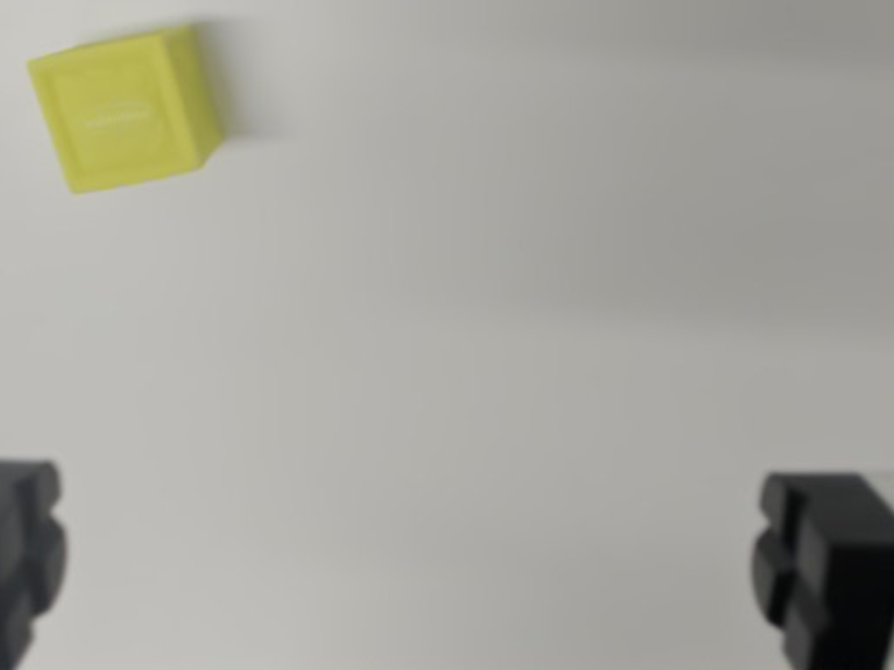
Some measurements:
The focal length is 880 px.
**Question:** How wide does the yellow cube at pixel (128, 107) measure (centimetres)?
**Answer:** About 7.6 centimetres.

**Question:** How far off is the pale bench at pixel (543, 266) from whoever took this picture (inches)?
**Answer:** About 17.1 inches.

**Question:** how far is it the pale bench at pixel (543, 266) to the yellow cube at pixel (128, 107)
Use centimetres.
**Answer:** Looks like 20.4 centimetres.

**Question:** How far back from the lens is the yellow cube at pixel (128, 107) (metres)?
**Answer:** Its depth is about 0.354 metres.

